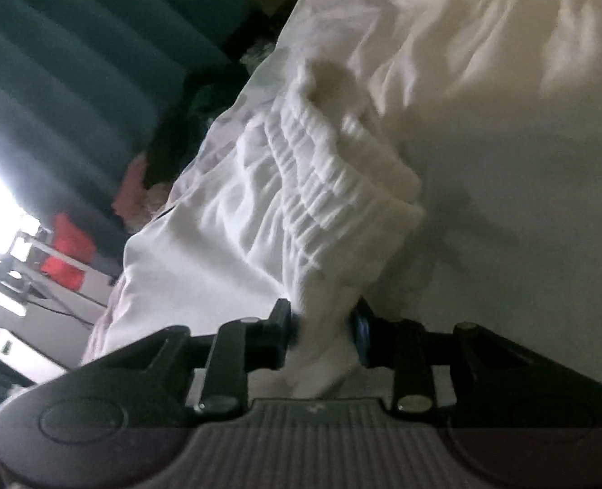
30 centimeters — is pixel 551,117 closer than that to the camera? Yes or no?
yes
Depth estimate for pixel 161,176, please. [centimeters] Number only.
112.3
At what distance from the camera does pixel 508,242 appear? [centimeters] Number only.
15.4
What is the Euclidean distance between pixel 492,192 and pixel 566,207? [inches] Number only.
1.8
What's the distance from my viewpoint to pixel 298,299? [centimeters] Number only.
11.6
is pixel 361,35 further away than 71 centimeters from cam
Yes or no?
no
